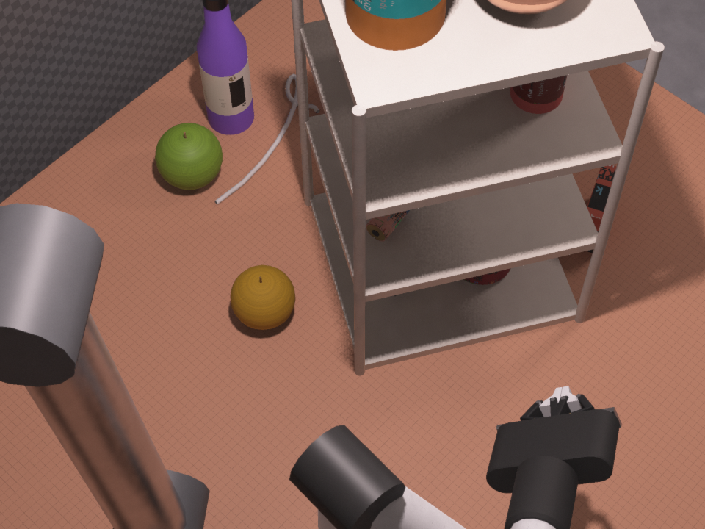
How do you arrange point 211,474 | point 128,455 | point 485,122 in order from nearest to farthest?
point 128,455 < point 485,122 < point 211,474

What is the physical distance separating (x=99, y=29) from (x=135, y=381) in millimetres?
542

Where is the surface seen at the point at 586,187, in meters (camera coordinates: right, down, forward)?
(0.291, -0.096, 1.646)

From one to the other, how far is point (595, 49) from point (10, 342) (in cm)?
57.8

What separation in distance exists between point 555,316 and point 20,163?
2.580 feet

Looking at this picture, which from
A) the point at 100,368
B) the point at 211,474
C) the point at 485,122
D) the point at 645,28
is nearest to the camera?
the point at 100,368

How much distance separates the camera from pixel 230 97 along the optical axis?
1.63m

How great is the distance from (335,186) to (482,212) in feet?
0.53

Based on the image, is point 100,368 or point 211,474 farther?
point 211,474

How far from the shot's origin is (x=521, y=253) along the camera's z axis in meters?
1.40

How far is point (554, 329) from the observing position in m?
1.54

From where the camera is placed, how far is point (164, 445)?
1.47 meters

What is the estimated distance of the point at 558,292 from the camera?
1.55m

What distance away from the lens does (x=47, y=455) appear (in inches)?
57.55

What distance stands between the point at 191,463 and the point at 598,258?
0.50 meters

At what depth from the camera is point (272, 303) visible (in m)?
1.49

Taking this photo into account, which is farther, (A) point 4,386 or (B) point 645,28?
(A) point 4,386

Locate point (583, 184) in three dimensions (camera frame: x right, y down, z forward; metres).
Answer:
(0.288, -0.100, 1.649)

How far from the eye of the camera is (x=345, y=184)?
1446 millimetres

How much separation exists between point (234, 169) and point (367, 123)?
1.329ft

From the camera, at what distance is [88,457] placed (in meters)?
1.00

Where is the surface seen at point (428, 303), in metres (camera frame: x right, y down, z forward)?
(0.089, 0.045, 1.546)
